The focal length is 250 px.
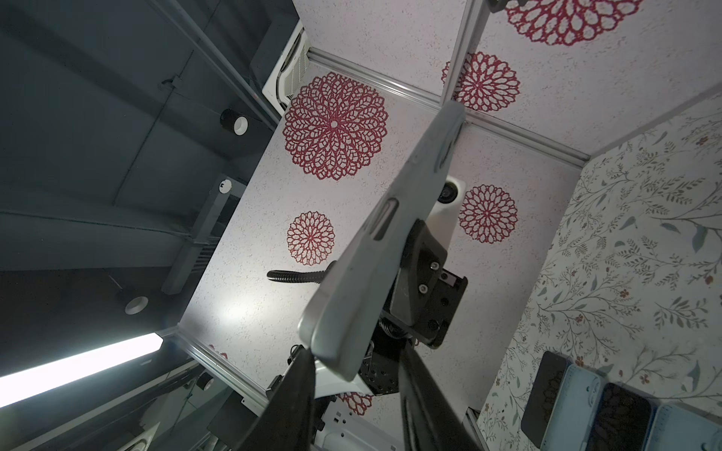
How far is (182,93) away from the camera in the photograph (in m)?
2.508

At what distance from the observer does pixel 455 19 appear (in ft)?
1.838

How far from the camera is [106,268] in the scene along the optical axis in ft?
6.933

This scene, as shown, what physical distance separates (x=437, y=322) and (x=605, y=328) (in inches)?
15.87

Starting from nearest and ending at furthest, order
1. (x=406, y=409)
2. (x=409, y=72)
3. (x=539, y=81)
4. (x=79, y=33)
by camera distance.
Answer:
(x=406, y=409) < (x=539, y=81) < (x=409, y=72) < (x=79, y=33)

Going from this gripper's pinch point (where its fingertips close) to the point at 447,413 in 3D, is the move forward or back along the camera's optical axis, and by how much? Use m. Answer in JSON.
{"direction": "back", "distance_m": 0.030}

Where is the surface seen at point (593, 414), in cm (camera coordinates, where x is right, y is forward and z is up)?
(33.0, 35.3, -25.7)

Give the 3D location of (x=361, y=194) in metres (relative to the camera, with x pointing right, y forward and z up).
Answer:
(0.009, 0.839, 0.079)

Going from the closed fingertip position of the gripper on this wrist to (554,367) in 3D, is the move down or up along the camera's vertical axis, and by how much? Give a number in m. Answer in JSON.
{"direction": "down", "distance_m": 0.205}

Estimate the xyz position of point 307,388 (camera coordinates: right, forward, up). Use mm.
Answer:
(-17, 81, -51)

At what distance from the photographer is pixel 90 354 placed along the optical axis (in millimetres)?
617

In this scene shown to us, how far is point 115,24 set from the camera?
6.327 ft

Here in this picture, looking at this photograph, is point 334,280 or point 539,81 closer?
point 334,280

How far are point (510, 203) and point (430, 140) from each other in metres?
0.765

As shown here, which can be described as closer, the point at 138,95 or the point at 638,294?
the point at 638,294

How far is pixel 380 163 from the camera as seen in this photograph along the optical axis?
2.767 feet

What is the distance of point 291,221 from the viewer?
867 mm

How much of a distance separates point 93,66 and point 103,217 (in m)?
1.071

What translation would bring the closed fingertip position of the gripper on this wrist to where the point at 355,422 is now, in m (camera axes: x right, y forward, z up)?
(-0.006, 0.352, -0.287)

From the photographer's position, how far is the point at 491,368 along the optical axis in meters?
0.709

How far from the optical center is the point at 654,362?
32.0 cm

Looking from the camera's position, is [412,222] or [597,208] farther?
[597,208]

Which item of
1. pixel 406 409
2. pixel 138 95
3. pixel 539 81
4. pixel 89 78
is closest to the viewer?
pixel 406 409

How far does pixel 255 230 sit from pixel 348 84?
59.0 cm

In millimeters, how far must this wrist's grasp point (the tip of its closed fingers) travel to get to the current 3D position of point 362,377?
255

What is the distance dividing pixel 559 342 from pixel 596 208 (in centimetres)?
29.0

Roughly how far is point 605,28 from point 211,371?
1.253 m
